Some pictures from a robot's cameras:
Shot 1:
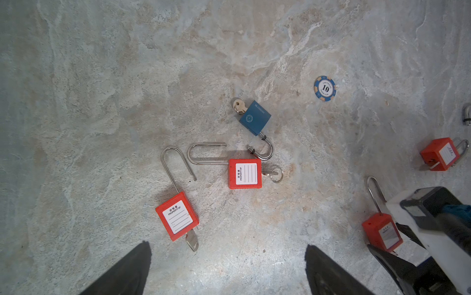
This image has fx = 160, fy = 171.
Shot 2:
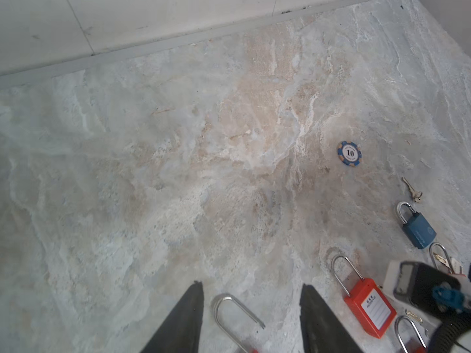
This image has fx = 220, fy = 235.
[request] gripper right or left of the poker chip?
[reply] left
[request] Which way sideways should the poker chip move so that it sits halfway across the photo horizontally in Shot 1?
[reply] left
